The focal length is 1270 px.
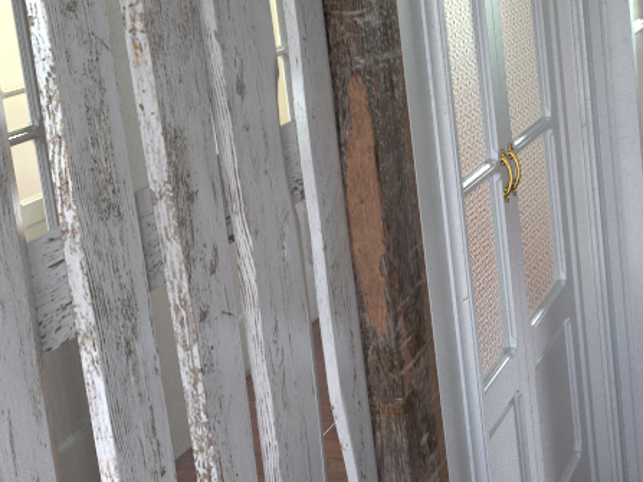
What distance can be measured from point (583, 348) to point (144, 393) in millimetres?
2196

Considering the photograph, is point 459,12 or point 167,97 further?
point 459,12

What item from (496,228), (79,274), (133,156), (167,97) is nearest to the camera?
(79,274)

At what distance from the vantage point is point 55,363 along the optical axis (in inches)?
152

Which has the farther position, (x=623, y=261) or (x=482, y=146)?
(x=623, y=261)

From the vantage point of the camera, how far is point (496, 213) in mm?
2815

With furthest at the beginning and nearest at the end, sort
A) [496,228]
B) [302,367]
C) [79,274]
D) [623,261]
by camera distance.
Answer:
1. [623,261]
2. [496,228]
3. [302,367]
4. [79,274]

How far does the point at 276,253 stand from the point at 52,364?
2.23 m

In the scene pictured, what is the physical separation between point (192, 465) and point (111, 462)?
2.86 meters

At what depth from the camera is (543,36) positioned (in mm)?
3186

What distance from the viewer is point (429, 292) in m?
2.22

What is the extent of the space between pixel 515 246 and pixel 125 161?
1.62 meters

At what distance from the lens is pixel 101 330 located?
1374 mm

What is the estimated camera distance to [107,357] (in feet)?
4.54

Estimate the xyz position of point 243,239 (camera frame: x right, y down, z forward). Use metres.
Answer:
(-0.10, 0.00, 1.69)

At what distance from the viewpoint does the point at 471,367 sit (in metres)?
2.37

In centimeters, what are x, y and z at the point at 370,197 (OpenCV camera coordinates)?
(8, -7, 201)

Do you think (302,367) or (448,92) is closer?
(302,367)

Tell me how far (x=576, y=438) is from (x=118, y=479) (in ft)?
7.35

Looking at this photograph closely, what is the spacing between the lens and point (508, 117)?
9.39 ft

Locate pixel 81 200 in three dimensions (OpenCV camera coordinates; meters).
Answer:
(-0.25, -0.04, 1.34)

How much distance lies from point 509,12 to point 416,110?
0.89 metres

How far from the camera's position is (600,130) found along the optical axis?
3.44 metres
